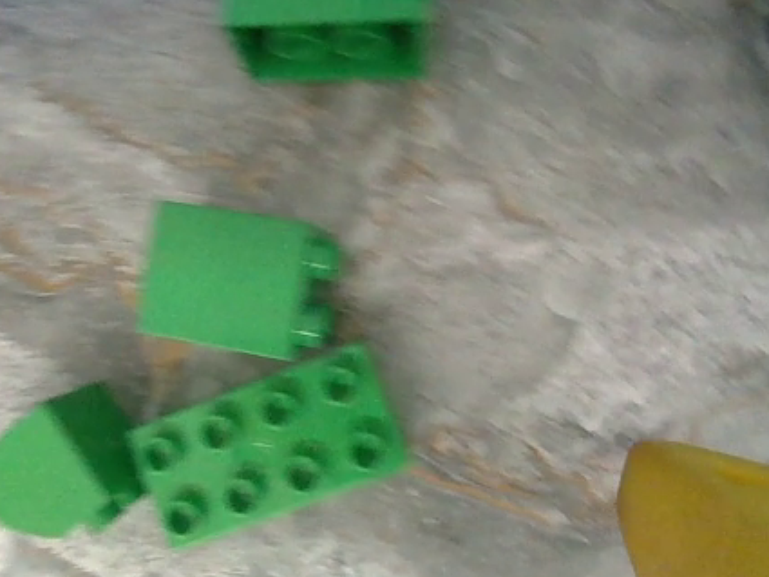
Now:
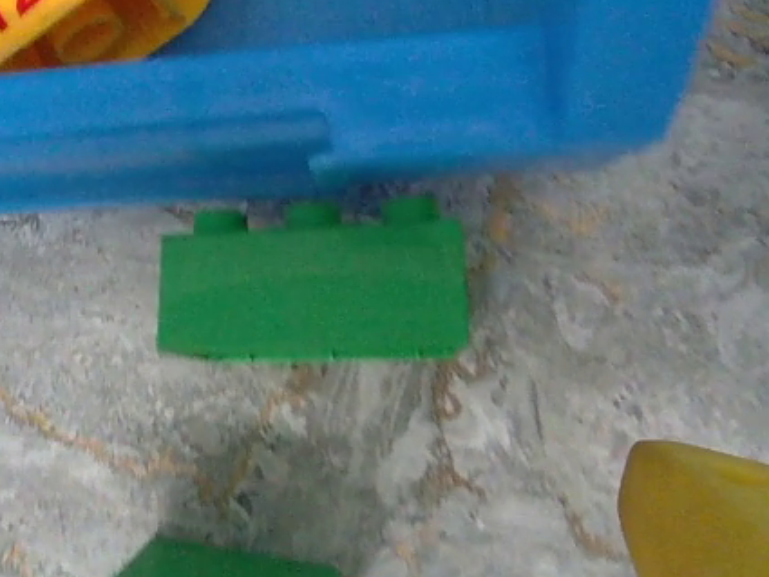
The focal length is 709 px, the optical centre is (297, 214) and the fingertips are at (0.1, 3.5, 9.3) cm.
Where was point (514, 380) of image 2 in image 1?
[464, 99]
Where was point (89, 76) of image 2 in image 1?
out of view
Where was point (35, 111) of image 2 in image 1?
out of view
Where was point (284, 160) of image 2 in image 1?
out of view
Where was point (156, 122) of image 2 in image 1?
out of view
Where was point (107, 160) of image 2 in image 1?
out of view
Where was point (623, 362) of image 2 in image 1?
[541, 88]
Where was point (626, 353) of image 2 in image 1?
[543, 81]
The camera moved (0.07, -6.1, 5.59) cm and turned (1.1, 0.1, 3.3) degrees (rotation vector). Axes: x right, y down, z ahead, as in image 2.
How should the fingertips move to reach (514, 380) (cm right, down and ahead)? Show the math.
In image 1: (464, 99)
Lens distortion: small
Without the rotation = (464, 99) rotated by (-1.1, -0.1, -3.3) degrees = (456, 104)
Parallax in y = 104 - 380 = -276 px
Pixels from centre = 104 - 214 = -110 px
Depth = (focal length * move down - pixels from centre * move ahead) / parallax = (709 * (-6.1) - (-110) * 5.59) / (-276) = (-4324.9 - (-614.9)) / (-276) = -3710 / (-276) = 13.4 cm
Right of the camera = (x - centre x) * depth / focal length = (514 - 297) * 13.4 / 709 = 4.1 cm
Down from the camera = (y - centre y) * depth / focal length = (380 - 214) * 13.4 / 709 = 3.1 cm
Offset = (right, down, depth) - fingertips = (4.1, 3.1, 13.4) - (0.1, 3.5, 9.3) = (4.0, -0.4, 4.1) cm
Between the fingers? no
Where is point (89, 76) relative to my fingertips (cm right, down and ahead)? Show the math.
In image 1: out of view, so can't triangulate
Depth by eye ≈ 9.2 cm
Right of the camera = (x - centre x) * depth / focal length = (89 - 297) * 9.2 / 709 = -2.7 cm
Down from the camera = (y - centre y) * depth / focal length = (76 - 214) * 9.2 / 709 = -1.8 cm
Offset = (right, down, depth) - fingertips = (-2.7, -1.8, 9.2) - (0.1, 3.5, 9.3) = (-2.8, -5.3, -0.1) cm
Between the fingers? no
